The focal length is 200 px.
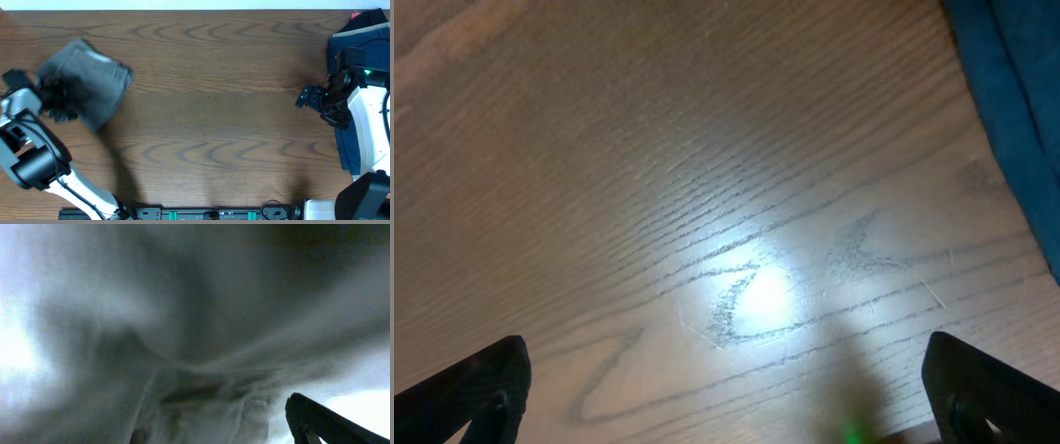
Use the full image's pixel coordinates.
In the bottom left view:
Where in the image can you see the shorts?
(182,328)

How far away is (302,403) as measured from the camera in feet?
0.272

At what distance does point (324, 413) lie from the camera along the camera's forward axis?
71mm

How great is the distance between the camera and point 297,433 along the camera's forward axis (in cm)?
8.6
